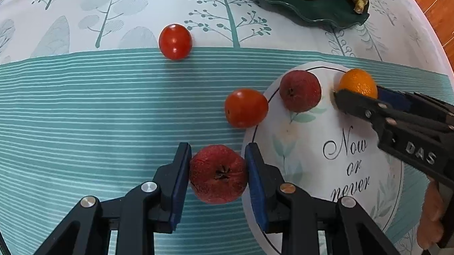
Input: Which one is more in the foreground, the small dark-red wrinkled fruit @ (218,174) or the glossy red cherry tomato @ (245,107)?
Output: The nearer one is the small dark-red wrinkled fruit.
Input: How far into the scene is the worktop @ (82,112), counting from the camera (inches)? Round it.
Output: Roughly 5 inches from the viewpoint.
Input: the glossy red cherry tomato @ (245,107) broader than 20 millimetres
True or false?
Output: True.
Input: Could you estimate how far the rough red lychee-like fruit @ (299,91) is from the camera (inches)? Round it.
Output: The camera is 6 inches from the rough red lychee-like fruit @ (299,91).
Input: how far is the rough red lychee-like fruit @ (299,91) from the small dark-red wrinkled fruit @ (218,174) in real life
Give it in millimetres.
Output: Somewhere around 85 millimetres.
